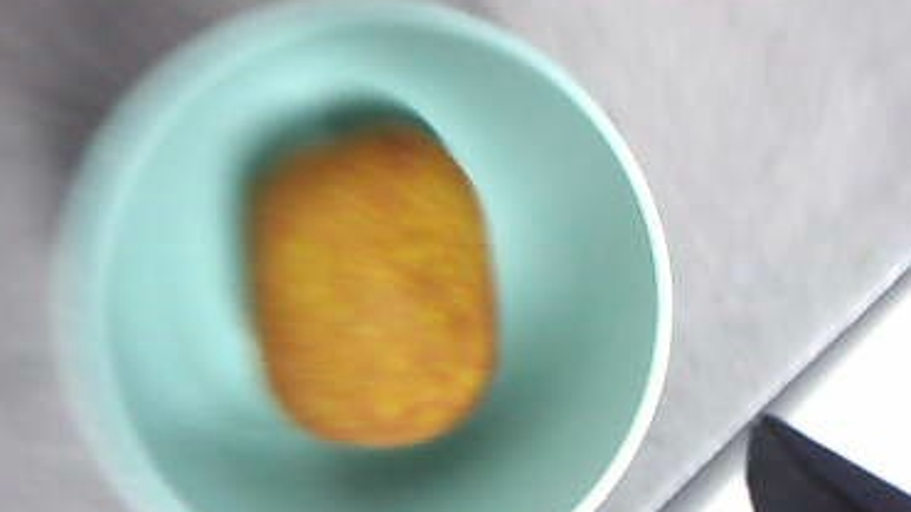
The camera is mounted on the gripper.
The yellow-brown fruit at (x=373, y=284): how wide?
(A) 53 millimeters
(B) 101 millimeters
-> (A) 53 millimeters
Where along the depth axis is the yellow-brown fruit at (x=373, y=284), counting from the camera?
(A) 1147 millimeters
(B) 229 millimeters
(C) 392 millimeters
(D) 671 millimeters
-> (B) 229 millimeters
